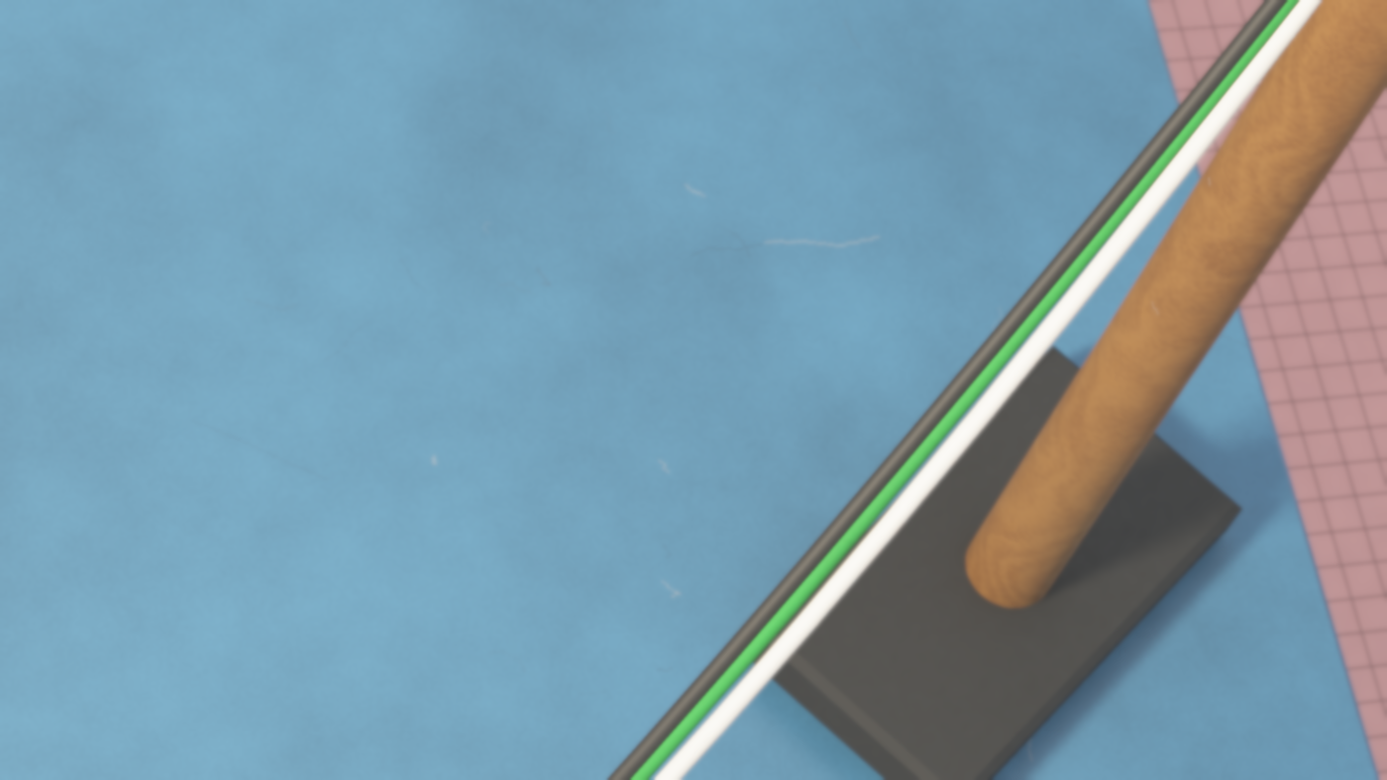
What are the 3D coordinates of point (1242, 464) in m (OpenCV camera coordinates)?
(0.125, 0.017, 1.069)

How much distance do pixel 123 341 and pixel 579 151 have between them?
118 mm

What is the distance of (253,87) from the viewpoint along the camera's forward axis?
105.6 centimetres

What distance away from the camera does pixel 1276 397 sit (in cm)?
183.9

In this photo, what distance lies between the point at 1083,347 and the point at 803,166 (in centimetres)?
7.7

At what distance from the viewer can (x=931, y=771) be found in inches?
39.22

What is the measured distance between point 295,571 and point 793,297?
138 mm

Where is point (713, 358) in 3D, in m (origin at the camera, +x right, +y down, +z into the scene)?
(0.005, -0.007, 1.050)

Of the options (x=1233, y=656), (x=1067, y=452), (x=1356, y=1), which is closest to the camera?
(x=1356, y=1)

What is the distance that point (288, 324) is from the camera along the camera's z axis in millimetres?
1029

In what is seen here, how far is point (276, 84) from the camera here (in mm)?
1058

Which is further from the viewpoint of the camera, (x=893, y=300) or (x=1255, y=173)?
(x=893, y=300)

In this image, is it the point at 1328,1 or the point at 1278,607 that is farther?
the point at 1278,607

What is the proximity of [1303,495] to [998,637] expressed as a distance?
2.700 ft

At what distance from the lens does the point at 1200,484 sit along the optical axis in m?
1.046

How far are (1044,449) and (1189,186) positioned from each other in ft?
0.493

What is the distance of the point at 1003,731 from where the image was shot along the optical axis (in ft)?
3.296

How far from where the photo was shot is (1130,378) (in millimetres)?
932

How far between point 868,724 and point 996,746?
0.028 m

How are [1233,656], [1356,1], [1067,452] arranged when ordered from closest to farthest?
1. [1356,1]
2. [1067,452]
3. [1233,656]

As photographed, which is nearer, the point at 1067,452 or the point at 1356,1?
the point at 1356,1

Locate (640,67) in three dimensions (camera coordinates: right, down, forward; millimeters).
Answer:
(-12, -75, 1082)

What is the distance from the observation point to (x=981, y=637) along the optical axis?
1014 millimetres
